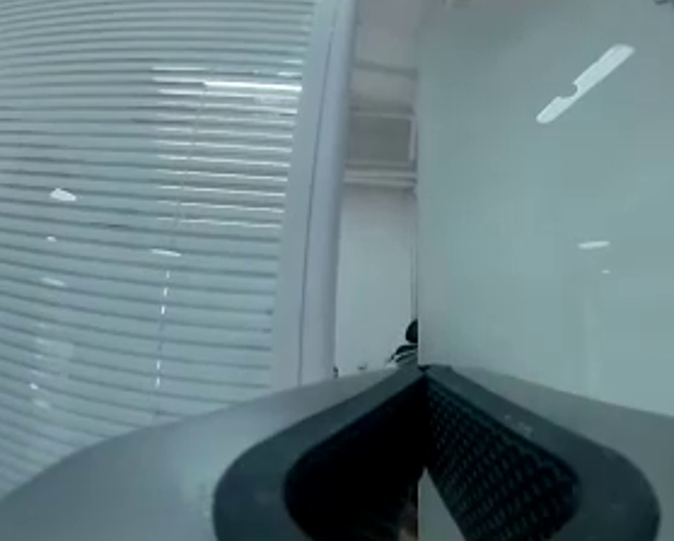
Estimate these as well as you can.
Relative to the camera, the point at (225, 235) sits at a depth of 42.0 centimeters.
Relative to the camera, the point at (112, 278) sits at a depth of 43.7 centimeters.
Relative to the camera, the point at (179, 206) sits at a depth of 43.4 centimeters.
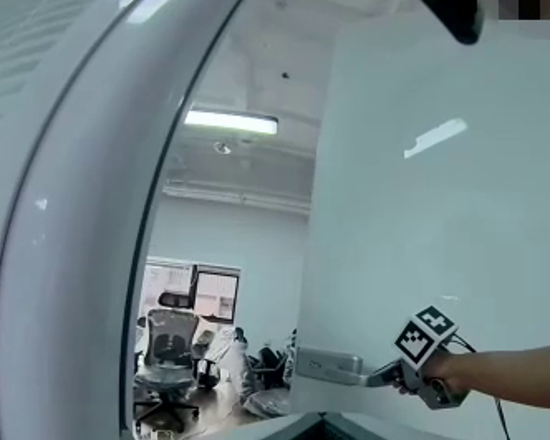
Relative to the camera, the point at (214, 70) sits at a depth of 265.2 centimeters.
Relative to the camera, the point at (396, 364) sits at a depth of 33.8 centimeters.
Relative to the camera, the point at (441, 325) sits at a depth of 30.3 centimeters.
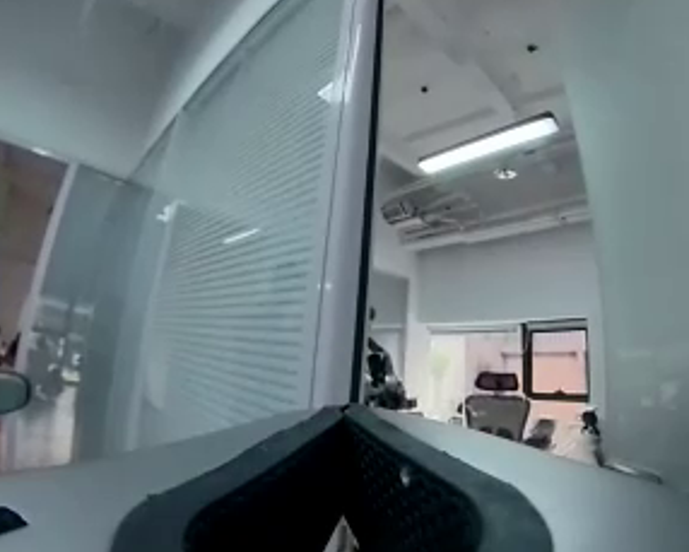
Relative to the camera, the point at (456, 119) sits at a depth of 311.8 centimeters.
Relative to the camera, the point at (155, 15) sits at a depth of 236.4 centimeters.
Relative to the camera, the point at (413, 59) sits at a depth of 253.3 centimeters.
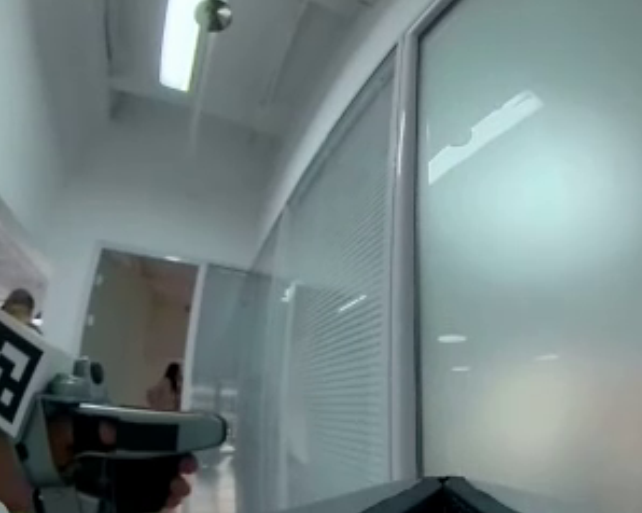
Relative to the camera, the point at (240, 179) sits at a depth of 326.6 centimeters.
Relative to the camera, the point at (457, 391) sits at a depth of 49.4 centimeters.
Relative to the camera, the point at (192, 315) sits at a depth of 258.5 centimeters.
